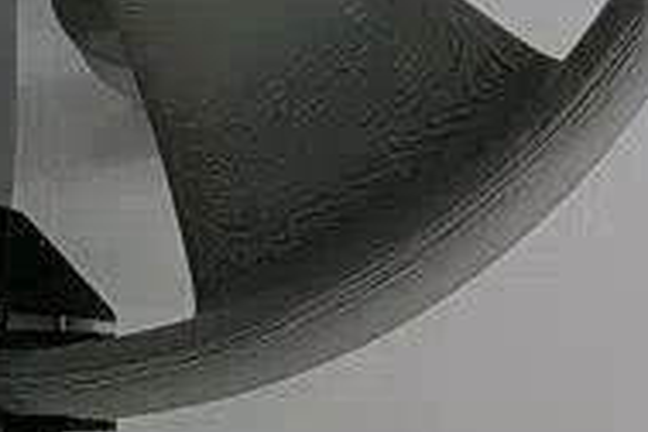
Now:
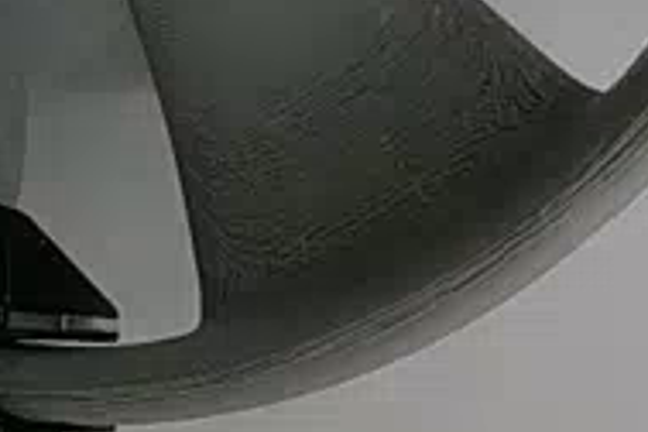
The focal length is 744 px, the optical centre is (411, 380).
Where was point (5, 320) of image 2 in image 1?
on the gripper
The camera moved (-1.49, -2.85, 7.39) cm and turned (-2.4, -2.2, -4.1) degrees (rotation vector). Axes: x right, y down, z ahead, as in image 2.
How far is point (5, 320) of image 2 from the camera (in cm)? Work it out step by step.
Same point in image 1: it moves with the camera, so can't triangulate
Depth ≈ 12.1 cm
